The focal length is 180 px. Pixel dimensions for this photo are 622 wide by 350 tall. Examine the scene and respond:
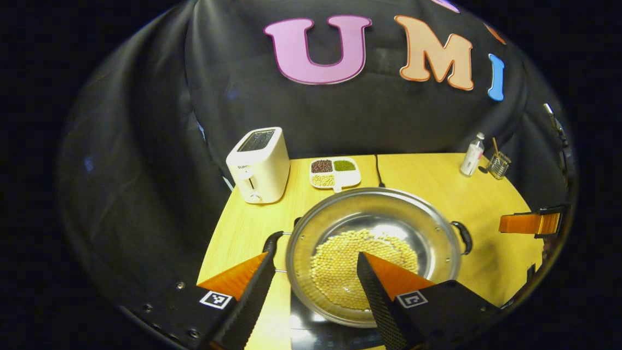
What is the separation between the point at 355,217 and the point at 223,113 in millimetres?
567

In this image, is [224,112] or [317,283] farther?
[224,112]

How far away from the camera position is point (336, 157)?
2.008 feet

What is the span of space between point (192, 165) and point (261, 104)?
354 millimetres

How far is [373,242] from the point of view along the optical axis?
0.968 ft

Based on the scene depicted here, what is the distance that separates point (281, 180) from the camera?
1.545 feet

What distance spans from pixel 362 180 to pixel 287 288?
39.8 centimetres

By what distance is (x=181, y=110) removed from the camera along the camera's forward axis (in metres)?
0.45

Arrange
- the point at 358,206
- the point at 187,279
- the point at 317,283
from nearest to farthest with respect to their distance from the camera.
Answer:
1. the point at 317,283
2. the point at 358,206
3. the point at 187,279

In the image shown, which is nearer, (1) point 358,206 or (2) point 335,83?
(1) point 358,206

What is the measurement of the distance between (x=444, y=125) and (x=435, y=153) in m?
0.15

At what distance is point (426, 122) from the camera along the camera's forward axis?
1.681 feet

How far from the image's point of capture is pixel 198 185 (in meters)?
0.58

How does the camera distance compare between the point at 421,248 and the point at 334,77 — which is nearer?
the point at 421,248

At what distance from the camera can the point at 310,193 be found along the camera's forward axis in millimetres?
494

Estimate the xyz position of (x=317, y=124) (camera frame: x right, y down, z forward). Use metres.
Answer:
(0.020, -0.192, 0.566)

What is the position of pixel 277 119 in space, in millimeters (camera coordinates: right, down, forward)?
(-112, -213, 560)

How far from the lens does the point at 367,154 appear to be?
635mm

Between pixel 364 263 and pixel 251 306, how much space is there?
0.09 meters

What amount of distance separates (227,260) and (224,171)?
486mm

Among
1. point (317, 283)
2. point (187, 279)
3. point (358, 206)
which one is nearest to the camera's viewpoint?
point (317, 283)

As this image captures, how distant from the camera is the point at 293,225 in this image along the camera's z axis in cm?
40.5

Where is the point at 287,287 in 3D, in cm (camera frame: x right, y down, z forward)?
(-4.8, 24.6, 27.1)
